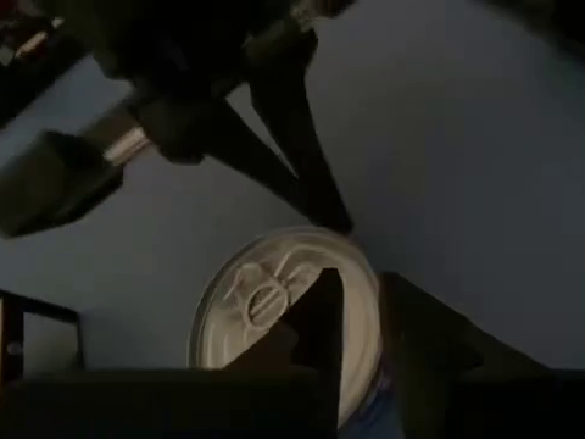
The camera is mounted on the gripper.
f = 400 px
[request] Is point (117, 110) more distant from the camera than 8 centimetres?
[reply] yes
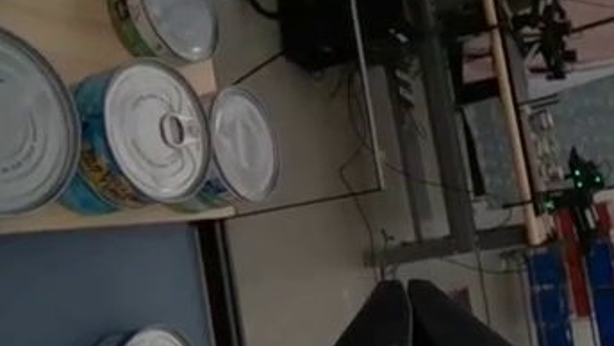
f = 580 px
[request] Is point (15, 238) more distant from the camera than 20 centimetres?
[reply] yes
